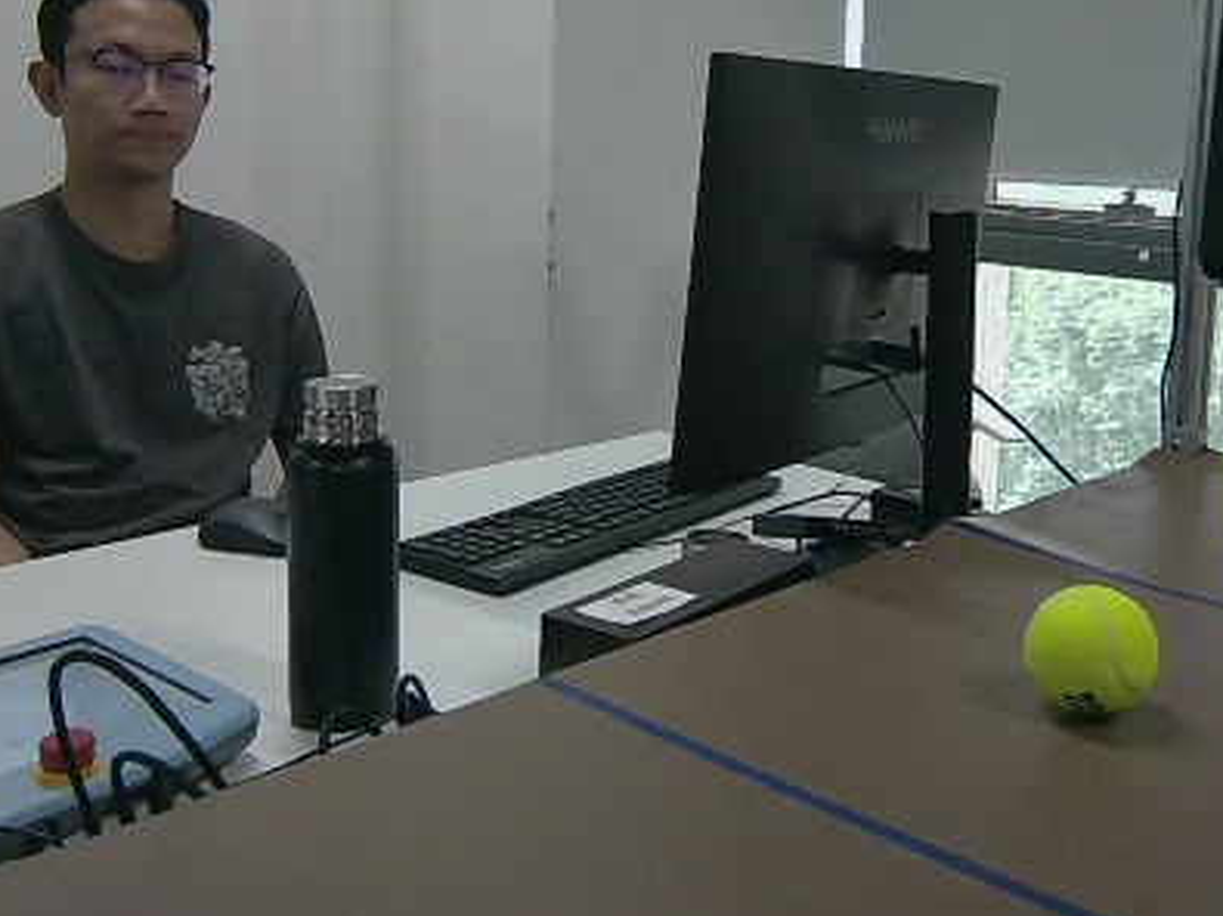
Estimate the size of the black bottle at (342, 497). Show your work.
Real size ≈ 22.7 cm
Opposite edges: (342, 375), (342, 725)
Size in the image = 725 − 375 = 350 px
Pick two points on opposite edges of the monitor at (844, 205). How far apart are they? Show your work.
Real size ≈ 31.3 cm
Opposite edges: (821, 451), (858, 69)
Size in the image = √((858 − 821)² + (451 − 69)²) = 384 px
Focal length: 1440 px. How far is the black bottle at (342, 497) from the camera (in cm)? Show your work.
Depth = focal length × real size ÷ size in the image = 1440 × 22.7 ÷ 350 = 93.4 cm
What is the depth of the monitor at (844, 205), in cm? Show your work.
Depth = focal length × real size ÷ size in the image = 1440 × 31.3 ÷ 384 = 117.4 cm
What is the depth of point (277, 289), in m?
1.77
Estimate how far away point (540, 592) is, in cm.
120.3
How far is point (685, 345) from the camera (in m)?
1.01
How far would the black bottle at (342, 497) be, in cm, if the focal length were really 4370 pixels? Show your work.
Depth = focal length × real size ÷ size in the image = 4370 × 22.7 ÷ 350 = 283.4 cm
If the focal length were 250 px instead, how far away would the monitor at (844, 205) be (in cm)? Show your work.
Depth = focal length × real size ÷ size in the image = 250 × 31.3 ÷ 384 = 20.4 cm
